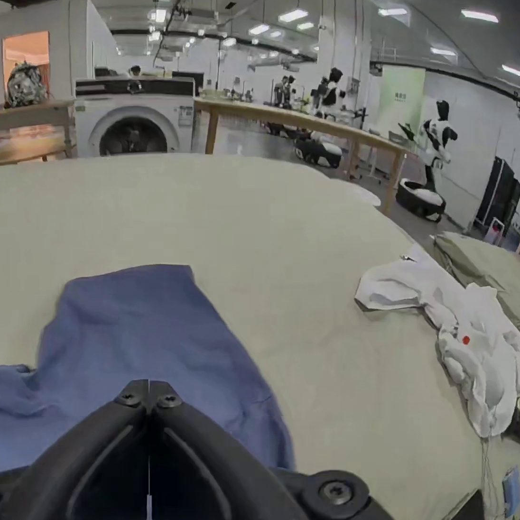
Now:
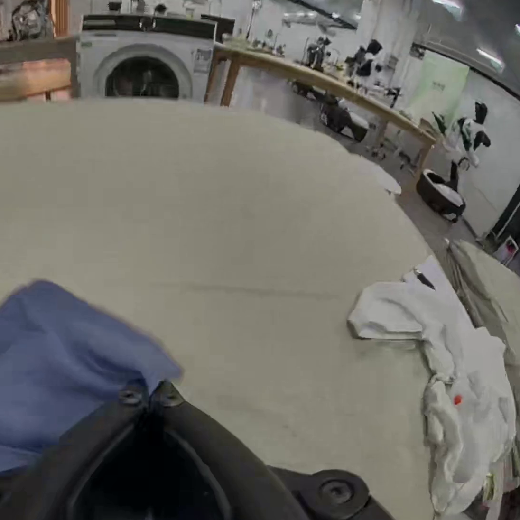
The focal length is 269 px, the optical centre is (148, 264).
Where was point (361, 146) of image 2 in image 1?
[338, 172]
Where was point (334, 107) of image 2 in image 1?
[307, 141]
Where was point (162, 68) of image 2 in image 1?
[149, 126]
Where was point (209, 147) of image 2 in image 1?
[210, 188]
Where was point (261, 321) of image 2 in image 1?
[287, 307]
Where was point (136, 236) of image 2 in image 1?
[171, 259]
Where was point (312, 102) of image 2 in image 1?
[286, 139]
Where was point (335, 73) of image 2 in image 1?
[303, 108]
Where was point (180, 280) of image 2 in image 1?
[216, 286]
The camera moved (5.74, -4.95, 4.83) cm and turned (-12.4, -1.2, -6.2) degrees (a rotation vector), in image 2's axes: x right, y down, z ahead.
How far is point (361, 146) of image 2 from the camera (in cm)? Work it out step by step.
In image 1: (338, 172)
Lens distortion: too large to triangulate
Depth ~ 278.6 cm
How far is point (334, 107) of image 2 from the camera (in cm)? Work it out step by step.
In image 1: (307, 141)
Lens distortion: too large to triangulate
Depth ~ 273.8 cm
